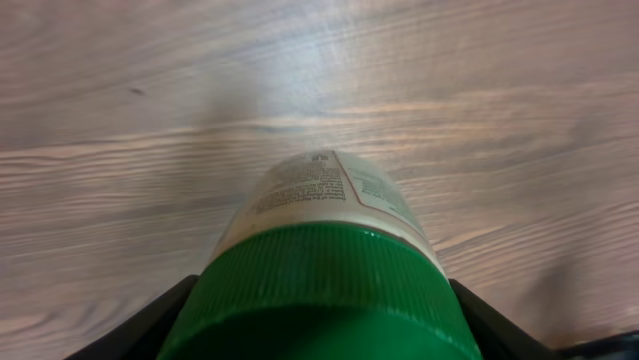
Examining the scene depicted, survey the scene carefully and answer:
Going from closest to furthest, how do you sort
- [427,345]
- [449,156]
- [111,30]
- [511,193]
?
1. [427,345]
2. [111,30]
3. [449,156]
4. [511,193]

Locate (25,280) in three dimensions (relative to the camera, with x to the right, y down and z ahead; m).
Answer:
(-0.283, 0.095, 0.308)

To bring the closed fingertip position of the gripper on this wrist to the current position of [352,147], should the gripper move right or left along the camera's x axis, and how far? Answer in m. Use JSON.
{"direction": "right", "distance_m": 0.034}

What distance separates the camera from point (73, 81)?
280mm

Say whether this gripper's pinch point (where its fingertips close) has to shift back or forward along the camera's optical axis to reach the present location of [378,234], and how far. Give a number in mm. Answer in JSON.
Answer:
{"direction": "back", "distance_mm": 21}

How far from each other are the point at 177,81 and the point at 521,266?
1.473 feet

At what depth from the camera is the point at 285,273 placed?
6.1 cm

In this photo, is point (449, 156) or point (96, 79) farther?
point (449, 156)

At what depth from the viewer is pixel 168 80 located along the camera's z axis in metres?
0.292

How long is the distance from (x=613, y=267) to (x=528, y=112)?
263 millimetres

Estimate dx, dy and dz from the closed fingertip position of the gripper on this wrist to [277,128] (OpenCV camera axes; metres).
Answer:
(-0.042, -0.085, 0.223)

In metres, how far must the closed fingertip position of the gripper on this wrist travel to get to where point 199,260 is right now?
0.273

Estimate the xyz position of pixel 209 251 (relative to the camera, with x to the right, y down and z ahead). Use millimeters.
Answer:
(-115, 72, 333)

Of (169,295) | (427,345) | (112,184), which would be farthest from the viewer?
(112,184)

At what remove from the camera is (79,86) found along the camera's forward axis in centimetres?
28.1

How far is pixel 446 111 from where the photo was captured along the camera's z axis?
345 millimetres

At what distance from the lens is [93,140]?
0.958 ft

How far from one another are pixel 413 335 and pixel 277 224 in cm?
3.6

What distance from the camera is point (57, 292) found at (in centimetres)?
31.6

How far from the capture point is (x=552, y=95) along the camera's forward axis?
1.192 feet

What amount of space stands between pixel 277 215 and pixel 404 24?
12.03 inches

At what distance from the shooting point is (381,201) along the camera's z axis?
9.2 centimetres

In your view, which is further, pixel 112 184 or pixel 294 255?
pixel 112 184

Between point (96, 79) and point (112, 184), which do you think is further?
point (112, 184)

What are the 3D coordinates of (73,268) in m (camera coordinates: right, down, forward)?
(-0.241, 0.085, 0.313)

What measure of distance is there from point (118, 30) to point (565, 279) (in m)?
0.583

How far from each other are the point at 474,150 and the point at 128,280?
0.392m
